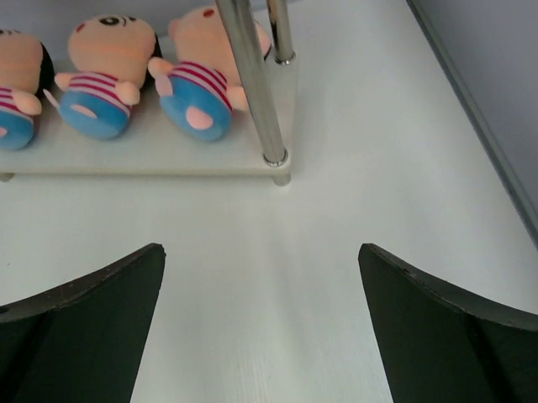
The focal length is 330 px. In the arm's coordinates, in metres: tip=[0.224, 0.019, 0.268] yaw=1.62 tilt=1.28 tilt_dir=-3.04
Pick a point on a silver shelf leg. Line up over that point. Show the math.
Silver shelf leg: at (232, 16)
Spot straight below the gripper: (301, 308)
Offset right in the image: about -0.022 m
Offset up in the image: about 0.160 m
Image right, in the arm's axes = (cos(yaw), sin(yaw)) = (cos(1.62), sin(1.62)) = (-0.049, 0.999)
Image up, in the arm's axes = (-sin(yaw), cos(yaw)) = (-0.999, -0.049)
Move = offset right * image right + offset up * image up = -0.022 * (-0.049, 0.999) + 0.160 * (-0.999, -0.049) = (-0.159, -0.030) m
New position = tip + move = (0.224, 0.019) + (-0.159, -0.030) = (0.065, -0.011) m
Distance to move = sqrt((-0.159)^2 + (-0.030)^2) = 0.162 m
Lined up already (within 0.02 m)? 0.162 >= 0.02, so no
